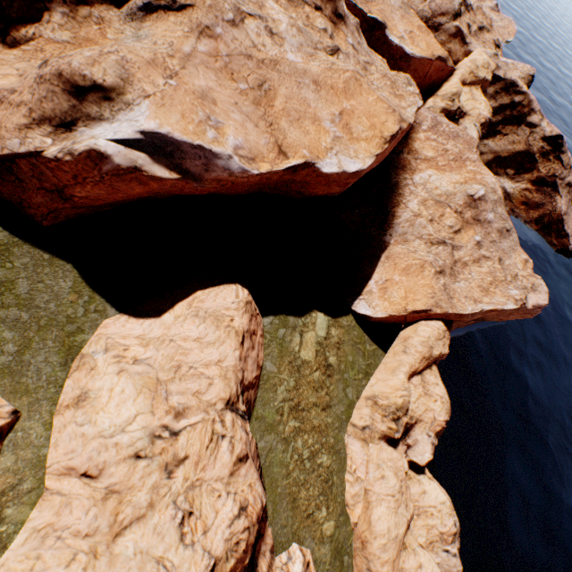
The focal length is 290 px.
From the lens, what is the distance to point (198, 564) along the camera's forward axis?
11094 mm

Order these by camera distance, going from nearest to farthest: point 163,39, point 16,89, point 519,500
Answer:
1. point 16,89
2. point 163,39
3. point 519,500

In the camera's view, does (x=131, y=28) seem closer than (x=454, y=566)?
Yes

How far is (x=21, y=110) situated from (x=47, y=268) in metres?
6.84

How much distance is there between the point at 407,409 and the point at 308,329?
1021 centimetres

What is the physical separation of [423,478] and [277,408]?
15168 mm

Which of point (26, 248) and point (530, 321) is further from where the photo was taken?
point (530, 321)

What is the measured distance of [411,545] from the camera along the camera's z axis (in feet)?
65.4

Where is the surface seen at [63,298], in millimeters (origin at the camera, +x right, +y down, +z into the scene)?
(-10873, 588, 13945)

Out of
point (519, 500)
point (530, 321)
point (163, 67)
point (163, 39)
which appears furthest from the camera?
point (530, 321)

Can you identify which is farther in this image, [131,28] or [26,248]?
[131,28]

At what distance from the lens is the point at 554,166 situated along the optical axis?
50.3 m

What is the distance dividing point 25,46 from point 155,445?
2077cm

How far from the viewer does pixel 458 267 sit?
30188 mm

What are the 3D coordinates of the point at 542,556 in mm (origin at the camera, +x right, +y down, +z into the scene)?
(24383, 25745, 27234)

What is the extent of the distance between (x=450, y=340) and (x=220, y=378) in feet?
95.5

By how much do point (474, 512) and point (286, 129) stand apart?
35965mm

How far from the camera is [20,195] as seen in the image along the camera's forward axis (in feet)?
44.3

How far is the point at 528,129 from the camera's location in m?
50.5

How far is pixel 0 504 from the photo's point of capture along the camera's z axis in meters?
10.2

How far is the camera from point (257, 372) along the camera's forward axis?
18.5 meters

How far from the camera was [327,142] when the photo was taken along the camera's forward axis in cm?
2000

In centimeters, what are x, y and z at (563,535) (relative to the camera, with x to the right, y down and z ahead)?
(2826, 2544, 2912)
